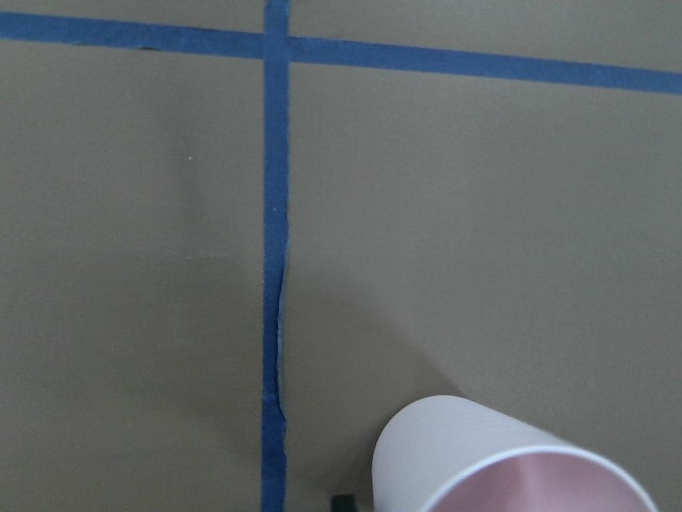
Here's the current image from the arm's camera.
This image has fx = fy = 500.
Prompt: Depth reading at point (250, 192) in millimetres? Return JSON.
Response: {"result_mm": 193}

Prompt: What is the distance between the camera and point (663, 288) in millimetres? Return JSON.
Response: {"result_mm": 230}

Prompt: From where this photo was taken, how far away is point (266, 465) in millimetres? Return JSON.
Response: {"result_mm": 197}

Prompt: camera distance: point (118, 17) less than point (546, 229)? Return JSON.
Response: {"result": true}

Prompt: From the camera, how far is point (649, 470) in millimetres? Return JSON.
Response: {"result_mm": 231}

